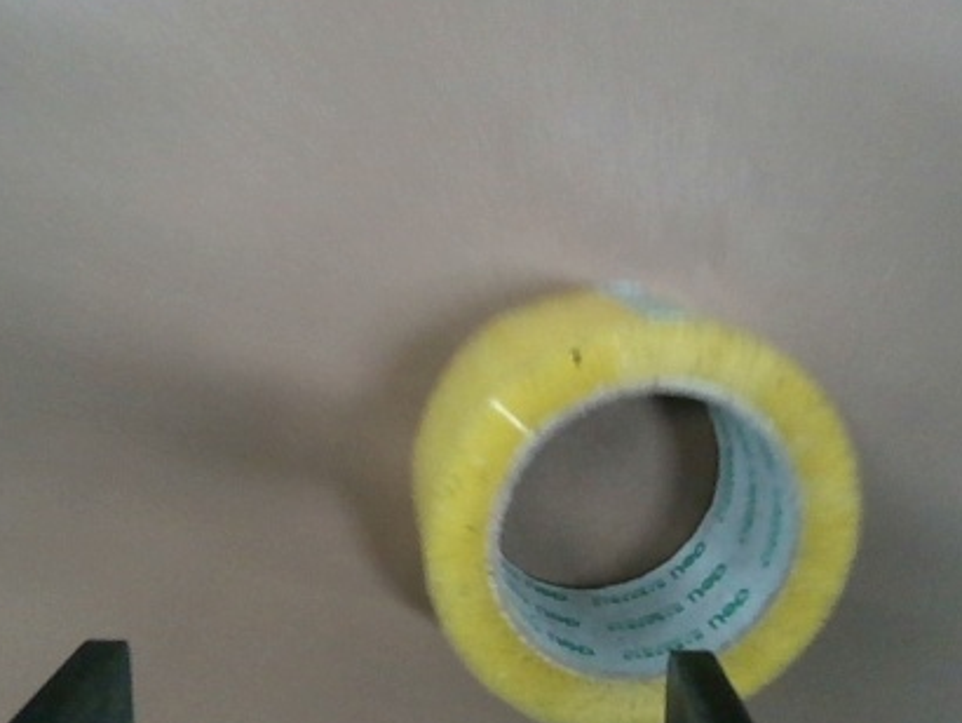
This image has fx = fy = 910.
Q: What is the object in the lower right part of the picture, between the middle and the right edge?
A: It is a roll of yellowish packing tape.
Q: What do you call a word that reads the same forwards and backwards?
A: A palindrome.
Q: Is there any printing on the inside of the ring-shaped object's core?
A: Yes, green printing.
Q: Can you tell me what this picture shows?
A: A roll of yellowish tape with a printed pale core rests on a plain brownish-grey surface, with two dark gripper tips visible at the bottom edge.
Q: Robot, is the tape at (639, 498) under 10 inches from your finger tips?
A: Yes.
